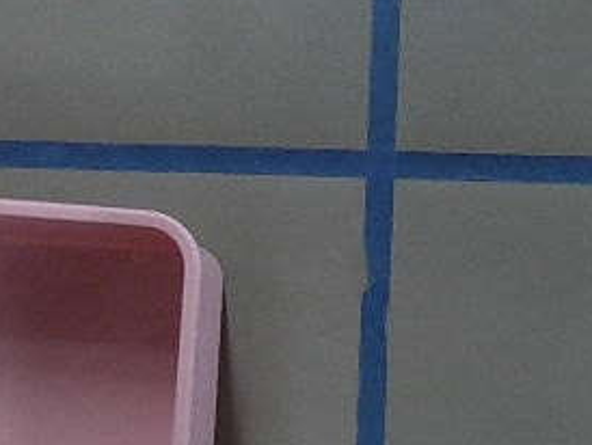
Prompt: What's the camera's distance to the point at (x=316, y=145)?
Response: 36.2 centimetres

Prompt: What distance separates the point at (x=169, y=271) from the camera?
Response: 36.2 centimetres

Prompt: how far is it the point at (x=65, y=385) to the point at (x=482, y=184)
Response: 16.7 centimetres

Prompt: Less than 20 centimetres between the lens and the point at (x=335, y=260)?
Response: no

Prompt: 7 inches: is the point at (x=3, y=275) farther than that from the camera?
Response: yes

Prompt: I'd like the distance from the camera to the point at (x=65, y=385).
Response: 36.4 centimetres

